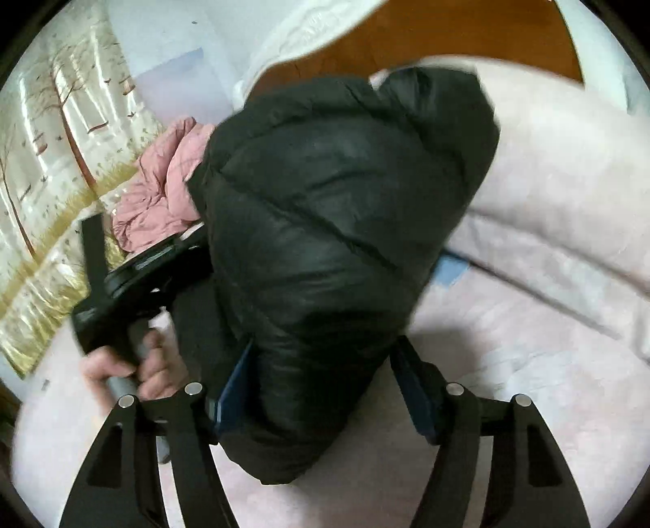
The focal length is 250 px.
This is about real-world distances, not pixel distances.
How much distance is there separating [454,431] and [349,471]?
83 millimetres

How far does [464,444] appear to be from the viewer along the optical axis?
46mm

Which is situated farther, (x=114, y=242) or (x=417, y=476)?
(x=114, y=242)

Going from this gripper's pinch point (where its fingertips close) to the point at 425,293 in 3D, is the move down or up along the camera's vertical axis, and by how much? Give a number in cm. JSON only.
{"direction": "up", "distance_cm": 2.3}

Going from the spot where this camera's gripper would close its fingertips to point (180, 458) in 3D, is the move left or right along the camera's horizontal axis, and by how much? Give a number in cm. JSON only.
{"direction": "left", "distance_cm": 3.7}

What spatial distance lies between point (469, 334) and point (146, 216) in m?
0.955

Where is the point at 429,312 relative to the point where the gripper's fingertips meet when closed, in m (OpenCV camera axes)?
(0.072, -0.010, 0.035)

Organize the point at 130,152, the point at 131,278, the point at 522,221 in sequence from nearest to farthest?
1. the point at 522,221
2. the point at 131,278
3. the point at 130,152

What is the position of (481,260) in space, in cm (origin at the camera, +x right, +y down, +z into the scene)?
(10.6, -1.0, 14.7)

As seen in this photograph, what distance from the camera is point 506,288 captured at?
141 millimetres

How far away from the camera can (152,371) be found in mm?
143

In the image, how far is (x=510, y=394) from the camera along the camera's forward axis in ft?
0.314

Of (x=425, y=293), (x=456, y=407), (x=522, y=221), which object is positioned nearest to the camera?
(x=456, y=407)

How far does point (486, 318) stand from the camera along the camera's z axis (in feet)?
0.452

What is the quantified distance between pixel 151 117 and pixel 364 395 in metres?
1.349

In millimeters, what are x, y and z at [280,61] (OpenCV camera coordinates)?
(-161, -779, 654)

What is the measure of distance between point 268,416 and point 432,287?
146 mm

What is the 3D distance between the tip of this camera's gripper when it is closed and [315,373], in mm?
39

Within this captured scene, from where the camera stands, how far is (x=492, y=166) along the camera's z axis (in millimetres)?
114

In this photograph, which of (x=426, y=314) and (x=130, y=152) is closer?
(x=426, y=314)

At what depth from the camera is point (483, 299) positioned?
0.148 metres

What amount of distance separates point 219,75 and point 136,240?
959mm

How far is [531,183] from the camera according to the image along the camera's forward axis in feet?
0.317

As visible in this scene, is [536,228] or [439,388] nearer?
[439,388]

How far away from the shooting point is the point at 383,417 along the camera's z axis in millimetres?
122

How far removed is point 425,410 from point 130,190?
110.5 cm

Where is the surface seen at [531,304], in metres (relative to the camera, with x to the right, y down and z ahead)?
(0.137, 0.019, 0.123)
